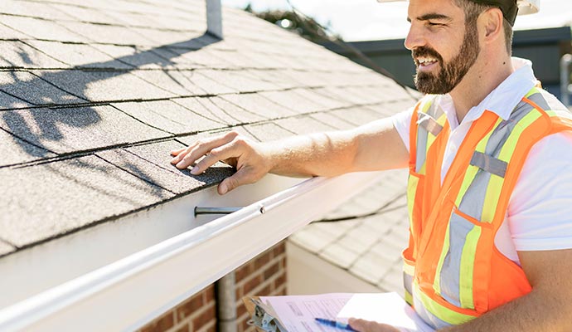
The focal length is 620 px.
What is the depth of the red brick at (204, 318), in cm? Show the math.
Edges: (209, 305), (209, 331)
Physical size ≈ 17.8 cm
Apparent size = 331 − 305 = 26 px
Depth = focal length × physical size / apparent size = 620 × 17.8 / 26 = 424.5 cm
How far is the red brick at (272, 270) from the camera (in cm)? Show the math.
Edges: (264, 276), (279, 265)
Physical size ≈ 15.8 cm
Apparent size = √((279 − 264)² + (276 − 265)²) = 19 px
Depth = focal length × physical size / apparent size = 620 × 15.8 / 19 = 515.6 cm
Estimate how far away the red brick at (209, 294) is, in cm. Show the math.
Edges: (210, 284), (213, 300)
Physical size ≈ 11.0 cm
Apparent size = √((213 − 210)² + (300 − 284)²) = 16 px
Depth = focal length × physical size / apparent size = 620 × 11.0 / 16 = 426.2 cm
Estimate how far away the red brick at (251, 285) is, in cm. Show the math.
Edges: (243, 289), (260, 277)
Physical size ≈ 16.0 cm
Apparent size = √((260 − 243)² + (289 − 277)²) = 21 px
Depth = focal length × physical size / apparent size = 620 × 16.0 / 21 = 472.4 cm
